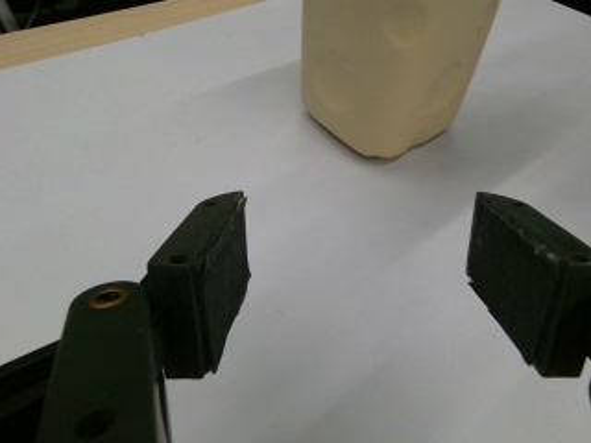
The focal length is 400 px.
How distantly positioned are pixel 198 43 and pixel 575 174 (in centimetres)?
28.9

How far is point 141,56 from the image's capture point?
0.310 metres

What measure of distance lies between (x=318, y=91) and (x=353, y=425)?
0.572 feet

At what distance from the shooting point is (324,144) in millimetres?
247

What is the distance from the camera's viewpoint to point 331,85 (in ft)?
0.723

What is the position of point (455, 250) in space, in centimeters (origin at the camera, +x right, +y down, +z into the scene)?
(8.1, 1.4, 19.6)

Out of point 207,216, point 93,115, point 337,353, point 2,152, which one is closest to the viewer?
point 207,216

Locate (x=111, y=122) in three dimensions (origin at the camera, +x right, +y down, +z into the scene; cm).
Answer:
(-11.3, -6.1, 25.8)

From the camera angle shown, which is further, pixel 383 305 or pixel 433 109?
pixel 433 109

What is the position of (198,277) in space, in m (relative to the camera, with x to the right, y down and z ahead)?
(-0.017, 0.010, 0.075)

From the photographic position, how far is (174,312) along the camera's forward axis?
0.077m

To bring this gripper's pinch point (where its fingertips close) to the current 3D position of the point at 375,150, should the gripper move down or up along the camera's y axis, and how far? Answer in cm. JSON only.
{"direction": "up", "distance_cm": 4.2}

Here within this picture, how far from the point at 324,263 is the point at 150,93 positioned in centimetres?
17.8

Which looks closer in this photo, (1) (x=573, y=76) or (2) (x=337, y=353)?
(2) (x=337, y=353)

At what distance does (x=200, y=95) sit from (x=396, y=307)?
0.195 meters

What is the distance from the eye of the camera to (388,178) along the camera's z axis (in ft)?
0.752

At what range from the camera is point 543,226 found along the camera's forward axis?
0.081 metres

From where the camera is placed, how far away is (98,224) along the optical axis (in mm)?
205

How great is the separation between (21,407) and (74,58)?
1.004 ft

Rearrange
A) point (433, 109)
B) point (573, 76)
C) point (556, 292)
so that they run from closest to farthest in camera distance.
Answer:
point (556, 292)
point (433, 109)
point (573, 76)

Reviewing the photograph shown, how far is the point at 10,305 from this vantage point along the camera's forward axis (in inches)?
6.95

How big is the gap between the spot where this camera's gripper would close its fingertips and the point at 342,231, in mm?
94

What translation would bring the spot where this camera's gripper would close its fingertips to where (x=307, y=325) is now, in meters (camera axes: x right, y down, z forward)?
(-0.015, 0.042, 0.060)

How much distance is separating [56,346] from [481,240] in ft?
0.303

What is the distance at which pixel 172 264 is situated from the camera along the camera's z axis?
0.243ft

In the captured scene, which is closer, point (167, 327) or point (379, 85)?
point (167, 327)

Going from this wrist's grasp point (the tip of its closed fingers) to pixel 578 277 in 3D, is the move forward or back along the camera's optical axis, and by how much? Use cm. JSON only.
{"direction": "back", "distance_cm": 4.1}
